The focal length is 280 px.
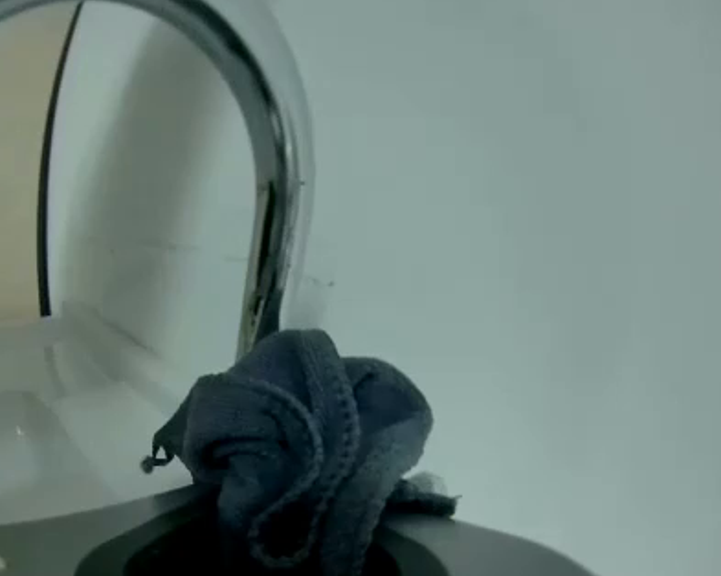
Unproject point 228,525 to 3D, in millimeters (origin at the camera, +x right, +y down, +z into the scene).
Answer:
(-32, 64, 51)

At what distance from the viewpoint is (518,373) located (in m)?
0.143

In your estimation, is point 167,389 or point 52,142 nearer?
point 167,389

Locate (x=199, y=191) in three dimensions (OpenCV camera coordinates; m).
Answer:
(-0.145, -0.098, 0.231)

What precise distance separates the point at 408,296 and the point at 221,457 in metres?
0.132

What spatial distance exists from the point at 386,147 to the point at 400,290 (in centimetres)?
8.8

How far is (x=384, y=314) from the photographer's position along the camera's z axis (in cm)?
17.3

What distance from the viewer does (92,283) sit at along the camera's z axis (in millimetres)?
316

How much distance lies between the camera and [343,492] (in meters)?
0.058

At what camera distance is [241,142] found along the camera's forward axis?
214 millimetres

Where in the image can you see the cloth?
(301, 432)

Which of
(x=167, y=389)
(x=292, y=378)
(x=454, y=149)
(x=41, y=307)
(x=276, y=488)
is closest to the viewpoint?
(x=276, y=488)

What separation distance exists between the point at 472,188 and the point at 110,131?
0.488m

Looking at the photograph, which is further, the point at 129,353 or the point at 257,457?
the point at 129,353

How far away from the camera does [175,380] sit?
23.5 centimetres

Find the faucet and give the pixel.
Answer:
(241,83)

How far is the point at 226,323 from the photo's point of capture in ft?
0.718

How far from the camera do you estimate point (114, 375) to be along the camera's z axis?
250 millimetres

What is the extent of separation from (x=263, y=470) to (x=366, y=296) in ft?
0.418
